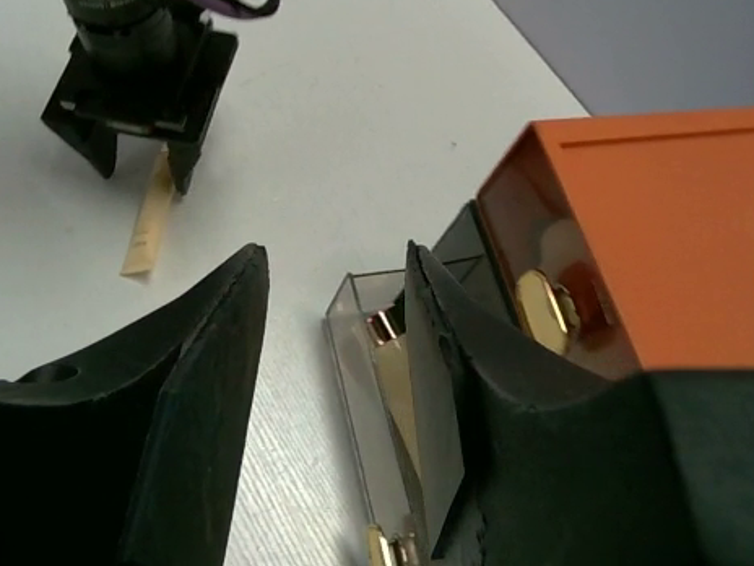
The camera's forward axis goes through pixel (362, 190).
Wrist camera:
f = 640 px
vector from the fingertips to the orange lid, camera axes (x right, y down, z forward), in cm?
(17.8, -0.2, 14.4)

